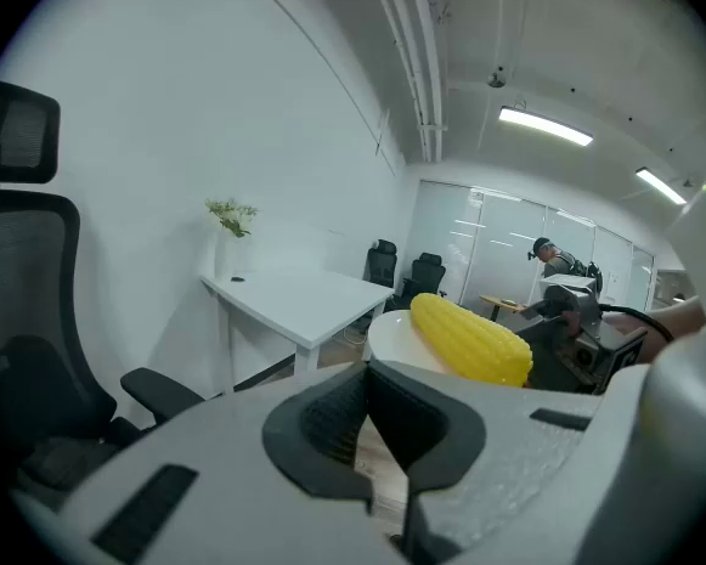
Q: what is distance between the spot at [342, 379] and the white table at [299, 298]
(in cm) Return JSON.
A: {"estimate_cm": 62.6}
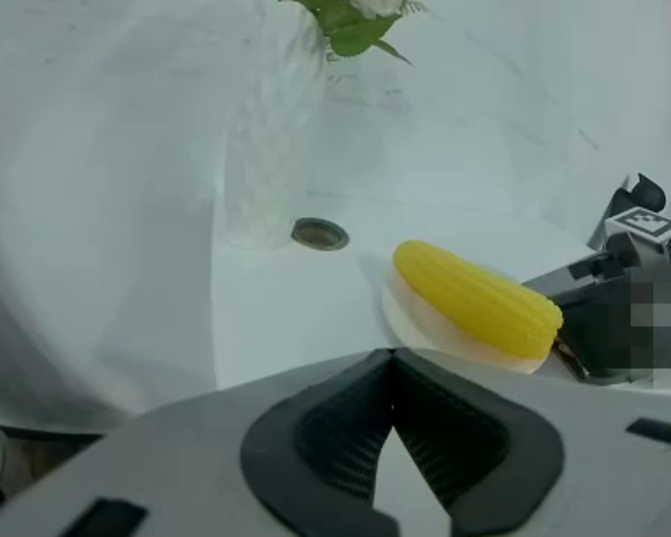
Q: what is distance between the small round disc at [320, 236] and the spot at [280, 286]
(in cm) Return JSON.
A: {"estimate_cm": 9.6}
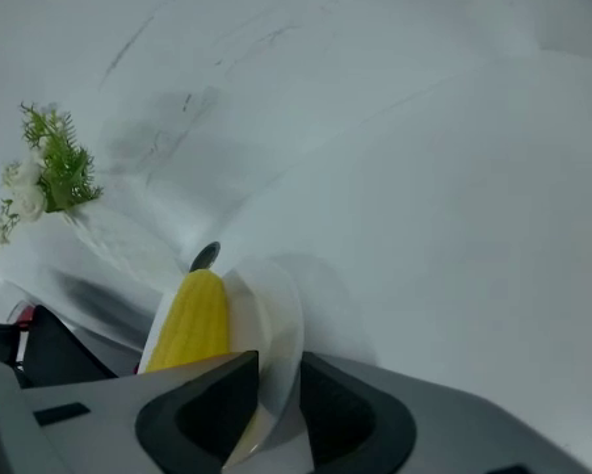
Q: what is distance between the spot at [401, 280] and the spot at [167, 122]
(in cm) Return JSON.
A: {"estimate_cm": 34.9}
